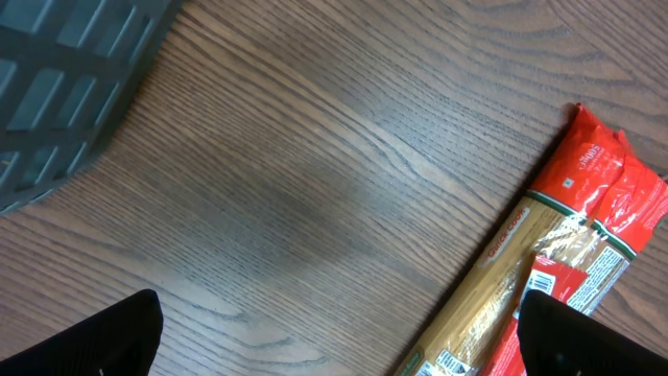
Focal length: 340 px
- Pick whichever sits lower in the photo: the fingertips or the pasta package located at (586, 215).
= The fingertips.
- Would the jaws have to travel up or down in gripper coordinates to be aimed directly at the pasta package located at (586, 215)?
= Down.
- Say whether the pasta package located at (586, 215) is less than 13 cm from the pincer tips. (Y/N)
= N.
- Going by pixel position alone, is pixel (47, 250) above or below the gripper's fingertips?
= Above.
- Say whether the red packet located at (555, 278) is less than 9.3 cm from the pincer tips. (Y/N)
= N.
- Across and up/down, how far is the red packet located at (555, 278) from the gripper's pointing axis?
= 13.6 cm right, 6.8 cm down.
